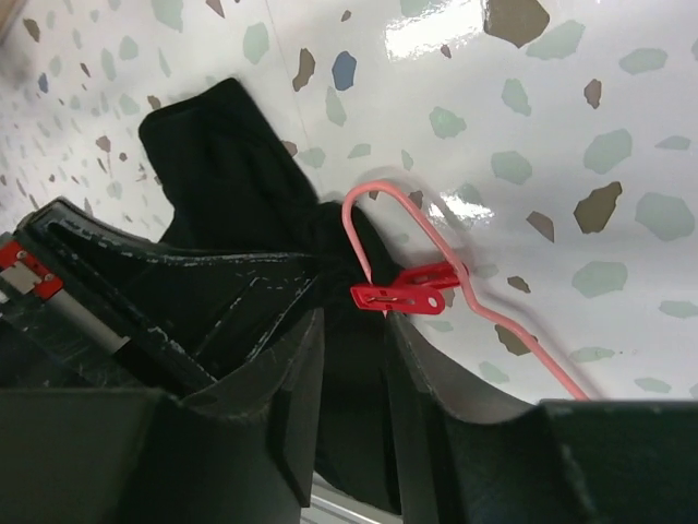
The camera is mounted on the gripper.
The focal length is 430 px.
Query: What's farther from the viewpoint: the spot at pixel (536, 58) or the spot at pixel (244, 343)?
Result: the spot at pixel (244, 343)
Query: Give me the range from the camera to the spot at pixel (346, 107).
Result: about 18.9 centimetres
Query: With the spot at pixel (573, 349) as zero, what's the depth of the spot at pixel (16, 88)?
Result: about 17.1 centimetres
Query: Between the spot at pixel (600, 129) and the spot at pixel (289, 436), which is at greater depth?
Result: the spot at pixel (600, 129)
